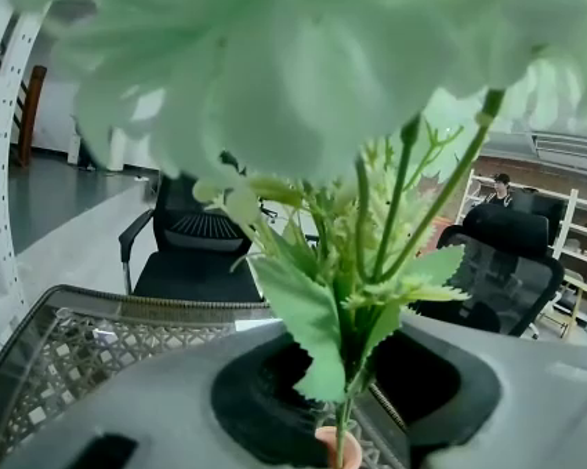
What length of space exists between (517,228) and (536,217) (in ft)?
0.287

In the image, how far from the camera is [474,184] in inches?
127.86

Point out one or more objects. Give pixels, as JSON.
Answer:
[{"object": "small pink vase", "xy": [340, 453]}]

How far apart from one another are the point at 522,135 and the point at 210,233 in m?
4.916

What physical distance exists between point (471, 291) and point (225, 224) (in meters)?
1.137

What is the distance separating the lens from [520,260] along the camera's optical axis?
0.479m

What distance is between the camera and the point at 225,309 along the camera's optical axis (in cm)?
47.1

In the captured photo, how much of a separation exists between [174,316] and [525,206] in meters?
4.255

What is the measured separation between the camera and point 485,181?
3.004m

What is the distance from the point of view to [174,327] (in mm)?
392

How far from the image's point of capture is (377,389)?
0.312 m

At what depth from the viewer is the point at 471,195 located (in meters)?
3.274

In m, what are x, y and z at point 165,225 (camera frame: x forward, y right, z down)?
(0.965, -0.613, -0.033)

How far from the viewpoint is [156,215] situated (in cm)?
93.2

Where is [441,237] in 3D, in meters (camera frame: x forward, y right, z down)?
(0.797, 0.665, 0.028)

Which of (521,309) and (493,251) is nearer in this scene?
(521,309)
